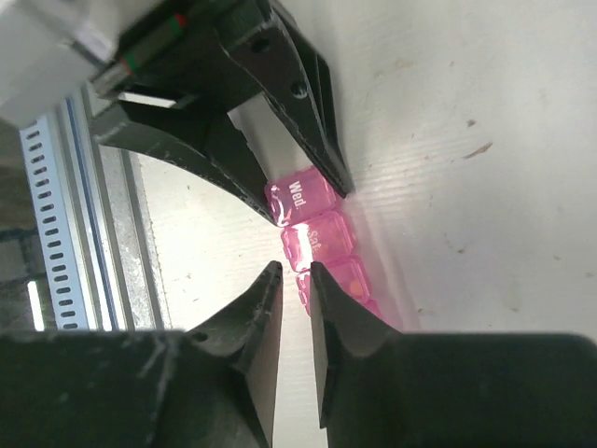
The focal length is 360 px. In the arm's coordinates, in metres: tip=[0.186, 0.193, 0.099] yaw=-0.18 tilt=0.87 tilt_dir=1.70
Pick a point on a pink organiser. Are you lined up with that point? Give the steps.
Pink organiser: at (349, 273)
Spot straight below the gripper: (336, 250)
Gap right in the image ≈ 0.008 m
Gap up in the image ≈ -0.014 m
Image right, in the arm's axes = (cos(yaw), sin(yaw)) = (cos(-0.18), sin(-0.18)) = (0.984, -0.179)
Image up, in the arm's axes = (-sin(yaw), cos(yaw)) = (0.179, 0.984)
Move = gap right * image right + gap up * image up = 0.008 * (0.984, -0.179) + (-0.014) * (0.179, 0.984) = (0.005, -0.015) m
Target = tip + move = (0.186, 0.193) + (0.005, -0.015) = (0.191, 0.178) m
Length of the move = sqrt(0.005^2 + (-0.015)^2) = 0.016 m
Lined up (within 0.02 m)? 0.016 < 0.02, so yes
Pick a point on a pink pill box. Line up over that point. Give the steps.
Pink pill box: at (303, 195)
Spot straight below the gripper: (336, 250)
Gap right in the image ≈ -0.019 m
Gap up in the image ≈ 0.031 m
Image right, in the arm's axes = (cos(yaw), sin(yaw)) = (cos(-0.18), sin(-0.18)) = (0.984, -0.179)
Image up, in the arm's axes = (-sin(yaw), cos(yaw)) = (0.179, 0.984)
Move = gap right * image right + gap up * image up = -0.019 * (0.984, -0.179) + 0.031 * (0.179, 0.984) = (-0.013, 0.034) m
Target = tip + move = (0.186, 0.193) + (-0.013, 0.034) = (0.173, 0.227) m
Length of the move = sqrt((-0.013)^2 + 0.034^2) = 0.036 m
Already lined up (within 0.02 m)? 0.036 >= 0.02, so no
